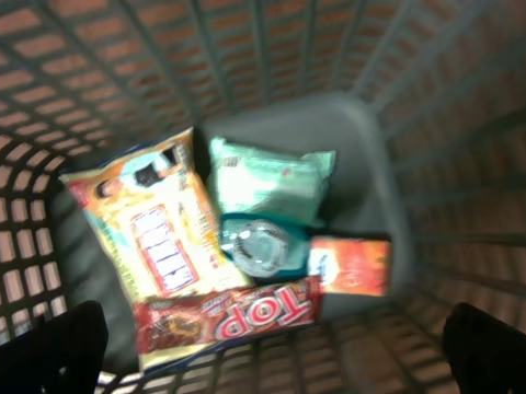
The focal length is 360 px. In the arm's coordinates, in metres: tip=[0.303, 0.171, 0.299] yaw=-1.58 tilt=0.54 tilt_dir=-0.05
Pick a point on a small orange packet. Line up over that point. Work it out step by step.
Small orange packet: at (350, 261)
Spot straight below the gripper: (267, 272)
Offset right in the picture ≈ 0.082 m
Offset up in the picture ≈ -0.007 m, after correcting for the viewing angle (in raw pixels, the point is above the landing spot)
Picture right, in the arm's axes = (cos(yaw), sin(yaw)) = (cos(-1.58), sin(-1.58)) = (-0.009, -1.000)
Picture up, in the arm's axes = (-sin(yaw), cos(yaw)) = (1.000, -0.009)
Move = offset right × picture right + offset up × picture up = 0.082 × (-0.009, -1.000) + (-0.007) × (1.000, -0.009) = (-0.008, -0.082) m
Goal = tip + move = (0.303, 0.171) + (-0.008, -0.082) = (0.295, 0.089) m
Distance to move = √((-0.008)² + (-0.082)²) = 0.082 m
Lined up before the move (within 0.02 m)? 0.082 ≥ 0.02, so no
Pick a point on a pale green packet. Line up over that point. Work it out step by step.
Pale green packet: at (264, 181)
Spot straight below the gripper: (267, 272)
Offset right in the picture ≈ -0.003 m
Offset up in the picture ≈ 0.071 m
Picture right, in the arm's axes = (cos(yaw), sin(yaw)) = (cos(-1.58), sin(-1.58)) = (-0.009, -1.000)
Picture up, in the arm's axes = (-sin(yaw), cos(yaw)) = (1.000, -0.009)
Move = offset right × picture right + offset up × picture up = -0.003 × (-0.009, -1.000) + 0.071 × (1.000, -0.009) = (0.071, 0.002) m
Goal = tip + move = (0.303, 0.171) + (0.071, 0.002) = (0.374, 0.173) m
Distance to move = √(0.071² + 0.002²) = 0.071 m
Lined up before the move (within 0.02 m)? 0.071 ≥ 0.02, so no
